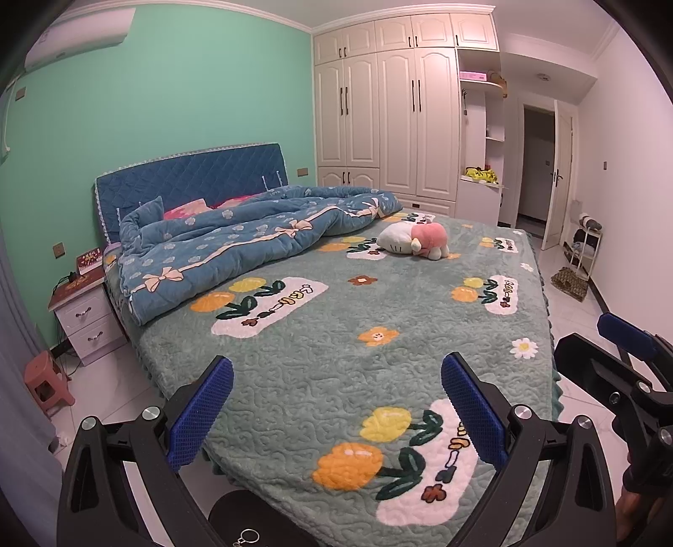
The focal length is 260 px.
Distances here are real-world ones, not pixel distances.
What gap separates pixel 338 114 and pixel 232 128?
1172 millimetres

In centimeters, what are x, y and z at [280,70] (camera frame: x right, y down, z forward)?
(-57.3, -214.3, 206.2)

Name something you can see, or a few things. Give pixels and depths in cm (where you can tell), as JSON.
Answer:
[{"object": "white-and-pink plush toy", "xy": [415, 240], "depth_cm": 91.1}, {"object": "crumpled blue floral duvet", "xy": [236, 240]}]

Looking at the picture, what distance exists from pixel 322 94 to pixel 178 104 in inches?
64.11

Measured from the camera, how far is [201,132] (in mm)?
1688

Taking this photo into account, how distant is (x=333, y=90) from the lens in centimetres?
236.0

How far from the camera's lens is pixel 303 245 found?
1026 millimetres

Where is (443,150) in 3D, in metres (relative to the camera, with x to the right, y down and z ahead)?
(0.972, -1.142, 2.039)

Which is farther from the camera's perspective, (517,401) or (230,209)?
(230,209)

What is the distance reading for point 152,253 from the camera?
0.840 m

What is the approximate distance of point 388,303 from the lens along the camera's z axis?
663mm

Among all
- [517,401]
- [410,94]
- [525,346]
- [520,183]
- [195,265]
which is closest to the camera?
[517,401]

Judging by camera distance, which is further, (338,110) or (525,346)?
(338,110)

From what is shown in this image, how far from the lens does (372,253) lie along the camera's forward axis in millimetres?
988

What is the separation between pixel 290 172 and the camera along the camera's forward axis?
2598mm

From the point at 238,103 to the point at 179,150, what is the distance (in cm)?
71.4

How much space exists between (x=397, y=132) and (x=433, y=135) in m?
0.369

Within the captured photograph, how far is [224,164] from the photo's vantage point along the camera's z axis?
1893 mm
